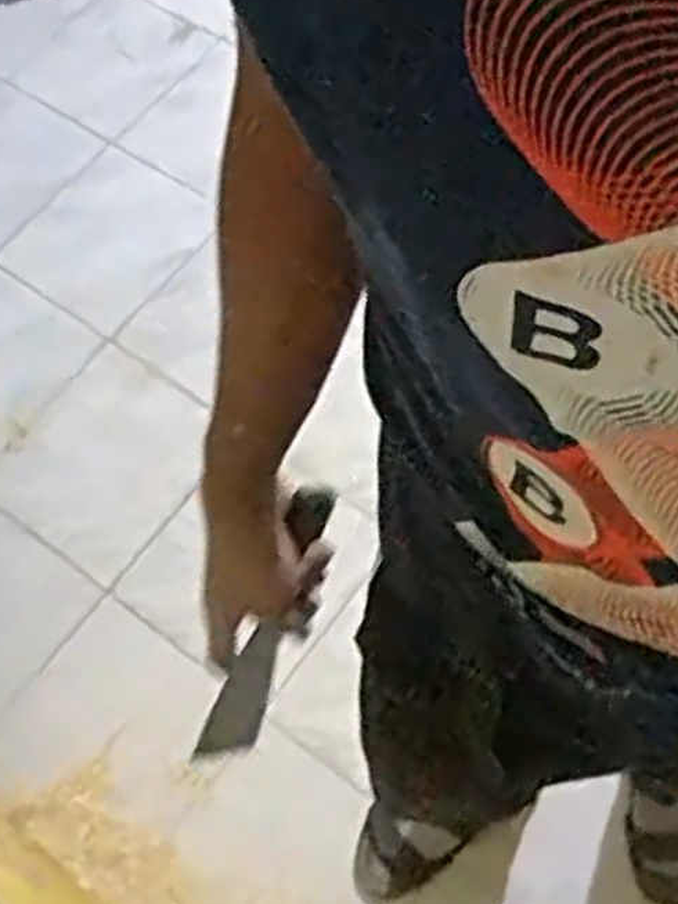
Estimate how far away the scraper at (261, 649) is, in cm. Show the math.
Endpoints: (324, 486), (220, 756)
Real size ≈ 18.7 cm
Size in pixels = √((324 − 220)² + (756 − 486)²) = 289 px
Focal length ≈ 1100 px
Depth = focal length × real size ÷ size in pixels = 1100 × 18.7 ÷ 289 = 71.2 cm
